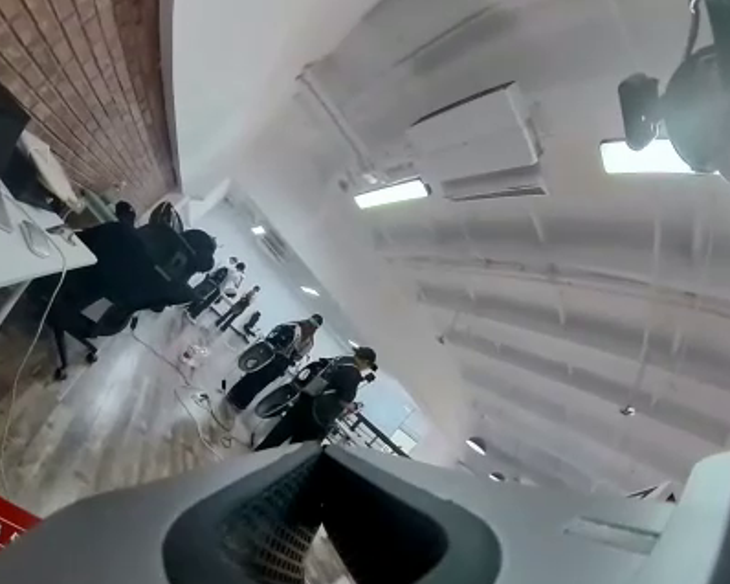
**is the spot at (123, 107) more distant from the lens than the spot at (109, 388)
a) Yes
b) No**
b

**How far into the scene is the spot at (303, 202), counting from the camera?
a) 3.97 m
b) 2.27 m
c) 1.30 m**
a

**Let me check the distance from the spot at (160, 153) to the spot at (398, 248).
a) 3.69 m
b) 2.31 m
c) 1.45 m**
a

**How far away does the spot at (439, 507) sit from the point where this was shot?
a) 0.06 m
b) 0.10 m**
a

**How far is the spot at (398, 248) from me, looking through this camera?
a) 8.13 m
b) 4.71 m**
b

